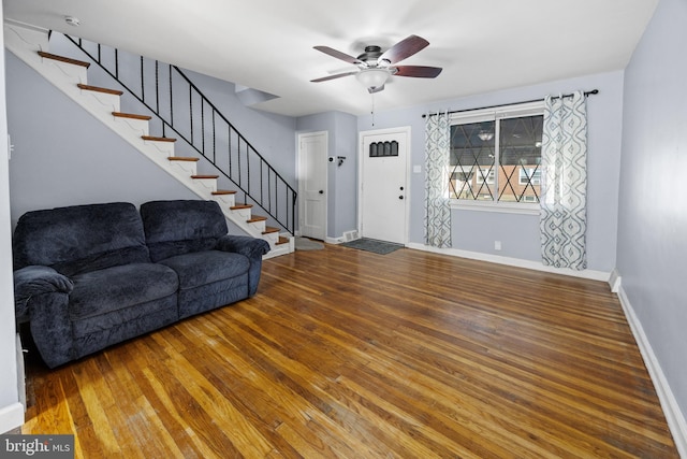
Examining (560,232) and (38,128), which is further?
(560,232)

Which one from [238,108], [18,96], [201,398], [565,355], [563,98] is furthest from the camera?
[238,108]

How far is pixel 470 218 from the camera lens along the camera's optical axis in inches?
206

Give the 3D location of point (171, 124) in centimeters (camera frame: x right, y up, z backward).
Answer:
(-257, 157, -505)

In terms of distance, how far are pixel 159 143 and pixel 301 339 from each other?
2.75m

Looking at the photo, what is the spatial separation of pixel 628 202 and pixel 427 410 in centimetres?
310

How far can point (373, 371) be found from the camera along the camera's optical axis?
7.36ft

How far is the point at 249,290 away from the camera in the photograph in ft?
11.4

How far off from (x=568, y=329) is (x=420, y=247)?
308 centimetres

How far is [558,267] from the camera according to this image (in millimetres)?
4465

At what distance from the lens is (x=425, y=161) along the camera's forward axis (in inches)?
219

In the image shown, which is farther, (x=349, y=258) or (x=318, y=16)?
(x=349, y=258)

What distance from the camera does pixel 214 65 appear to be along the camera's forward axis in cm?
385

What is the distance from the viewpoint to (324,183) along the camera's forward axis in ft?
21.4

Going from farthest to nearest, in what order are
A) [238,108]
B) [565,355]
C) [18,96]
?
[238,108], [18,96], [565,355]

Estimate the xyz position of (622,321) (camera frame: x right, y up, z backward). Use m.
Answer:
(2.48, -0.82, -3.02)

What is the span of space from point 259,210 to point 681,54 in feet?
18.8

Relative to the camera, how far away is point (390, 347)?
8.38 feet

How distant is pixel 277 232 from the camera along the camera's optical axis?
5305 millimetres

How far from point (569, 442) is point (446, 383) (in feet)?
2.17

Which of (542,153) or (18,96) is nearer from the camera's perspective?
(18,96)

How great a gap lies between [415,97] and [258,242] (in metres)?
3.30

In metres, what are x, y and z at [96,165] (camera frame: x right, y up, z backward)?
(-2.47, 0.64, -3.39)
